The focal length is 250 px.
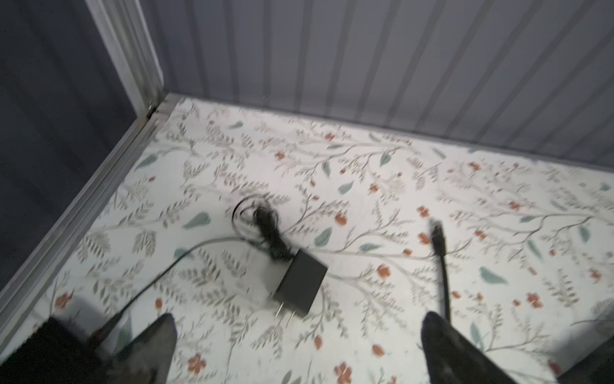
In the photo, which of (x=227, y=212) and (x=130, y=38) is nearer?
(x=227, y=212)

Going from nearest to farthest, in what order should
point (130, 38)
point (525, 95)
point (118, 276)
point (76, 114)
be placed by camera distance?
point (118, 276)
point (76, 114)
point (130, 38)
point (525, 95)

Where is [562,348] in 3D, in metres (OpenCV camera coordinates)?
(0.259, 0.148, 0.264)

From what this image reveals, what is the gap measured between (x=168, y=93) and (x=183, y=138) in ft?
0.497

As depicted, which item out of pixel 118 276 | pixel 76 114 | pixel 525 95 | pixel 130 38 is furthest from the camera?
pixel 525 95

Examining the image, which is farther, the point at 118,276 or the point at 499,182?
the point at 499,182

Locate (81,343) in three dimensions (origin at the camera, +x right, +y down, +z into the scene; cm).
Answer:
(-17.6, 11.0, 19.0)

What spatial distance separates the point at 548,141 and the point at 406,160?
0.955 ft

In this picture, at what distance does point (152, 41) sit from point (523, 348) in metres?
0.614

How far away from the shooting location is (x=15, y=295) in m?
0.233

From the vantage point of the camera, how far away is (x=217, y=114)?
0.403 metres

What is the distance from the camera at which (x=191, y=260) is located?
0.263m

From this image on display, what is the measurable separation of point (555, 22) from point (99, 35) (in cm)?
61.7

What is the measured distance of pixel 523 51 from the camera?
0.357m

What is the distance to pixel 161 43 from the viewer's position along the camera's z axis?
0.390 meters

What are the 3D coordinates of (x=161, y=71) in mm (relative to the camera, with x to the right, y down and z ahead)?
(-258, -201, 426)

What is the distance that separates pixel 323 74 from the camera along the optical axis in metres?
0.408

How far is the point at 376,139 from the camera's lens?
0.418 metres

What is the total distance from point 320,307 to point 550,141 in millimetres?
514

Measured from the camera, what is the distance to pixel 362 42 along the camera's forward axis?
1.201ft

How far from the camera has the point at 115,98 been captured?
1.243 ft

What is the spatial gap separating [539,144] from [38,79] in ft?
2.482
